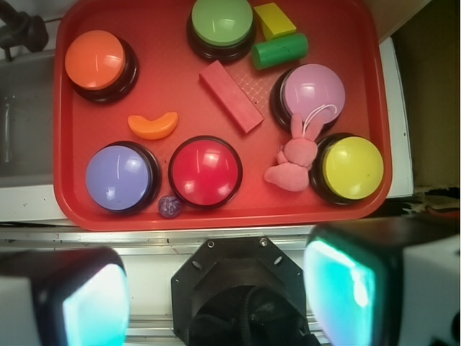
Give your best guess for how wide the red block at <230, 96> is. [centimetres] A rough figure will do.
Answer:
around 3 cm
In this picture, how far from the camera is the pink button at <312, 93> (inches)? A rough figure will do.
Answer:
around 10 in
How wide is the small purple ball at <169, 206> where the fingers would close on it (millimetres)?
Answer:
around 27 mm
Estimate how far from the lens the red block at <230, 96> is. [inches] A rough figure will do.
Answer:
around 11 in
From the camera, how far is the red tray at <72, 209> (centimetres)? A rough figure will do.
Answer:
around 28 cm
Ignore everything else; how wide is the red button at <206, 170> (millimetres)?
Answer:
around 82 mm
